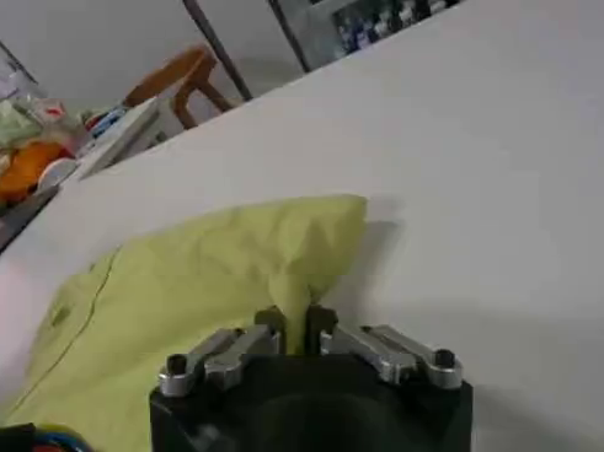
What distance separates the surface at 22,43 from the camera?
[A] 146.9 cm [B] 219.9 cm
[B] 219.9 cm
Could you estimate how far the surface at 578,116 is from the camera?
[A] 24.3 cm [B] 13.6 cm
[A] 24.3 cm
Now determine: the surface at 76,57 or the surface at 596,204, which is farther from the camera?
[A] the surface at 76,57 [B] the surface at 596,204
[A] the surface at 76,57
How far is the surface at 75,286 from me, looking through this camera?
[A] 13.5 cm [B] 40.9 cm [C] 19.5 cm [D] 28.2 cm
[B] 40.9 cm
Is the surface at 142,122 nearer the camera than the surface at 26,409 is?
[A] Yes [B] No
[B] No
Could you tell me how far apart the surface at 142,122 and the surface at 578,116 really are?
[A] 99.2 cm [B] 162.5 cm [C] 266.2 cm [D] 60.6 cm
[A] 99.2 cm
